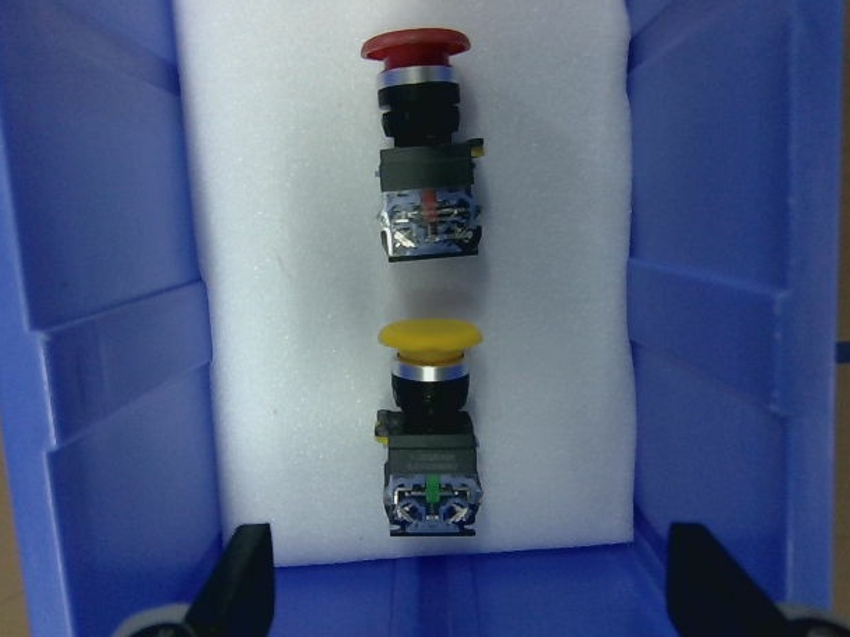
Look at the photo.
jaw alignment to the red cap (mm):
13 to the left; 136 up
lens-to-red cap distance (mm):
216
